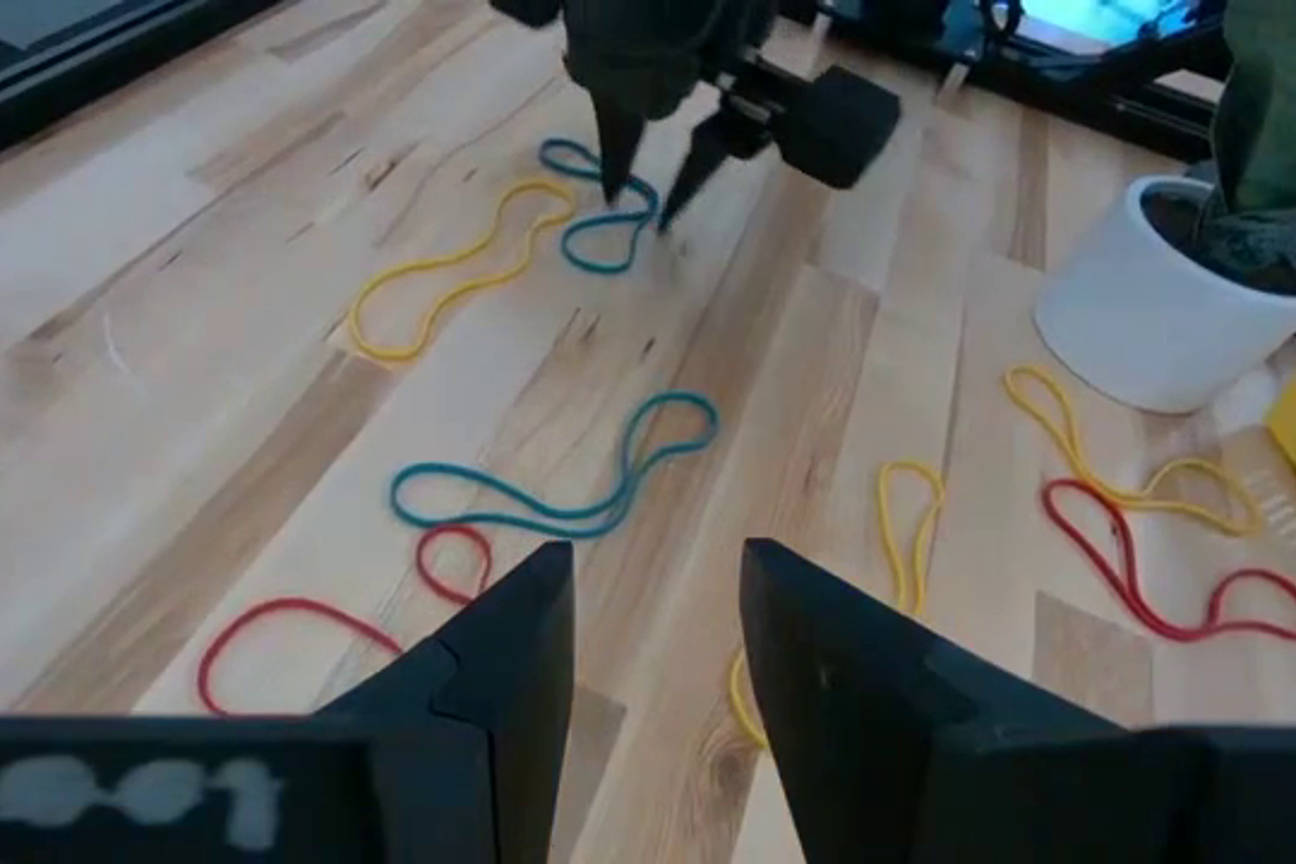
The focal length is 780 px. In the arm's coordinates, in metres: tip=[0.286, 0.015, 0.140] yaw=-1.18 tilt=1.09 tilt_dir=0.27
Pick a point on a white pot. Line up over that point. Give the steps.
White pot: at (1153, 325)
Where the gripper would land: (523, 850)
Error right in the image ≈ 0.273 m
Error up in the image ≈ 0.219 m
Image right, in the arm's axes = (cos(yaw), sin(yaw)) = (cos(-1.18), sin(-1.18)) = (0.381, -0.925)
Image up, in the arm's axes = (-sin(yaw), cos(yaw)) = (0.925, 0.381)
Move = error right * image right + error up * image up = 0.273 * (0.381, -0.925) + 0.219 * (0.925, 0.381) = (0.307, -0.169) m
Goal = tip + move = (0.286, 0.015) + (0.307, -0.169) = (0.593, -0.154) m
Length of the move = sqrt(0.307^2 + (-0.169)^2) = 0.350 m
Lined up before the move (within 0.02 m)? 0.350 >= 0.02, so no
